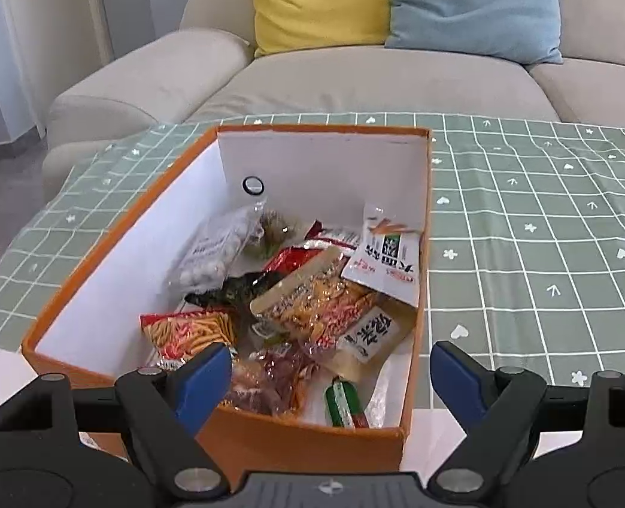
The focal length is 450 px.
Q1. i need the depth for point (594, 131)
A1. 63 cm

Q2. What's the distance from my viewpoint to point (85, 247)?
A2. 49 cm

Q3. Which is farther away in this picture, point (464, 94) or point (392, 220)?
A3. point (464, 94)

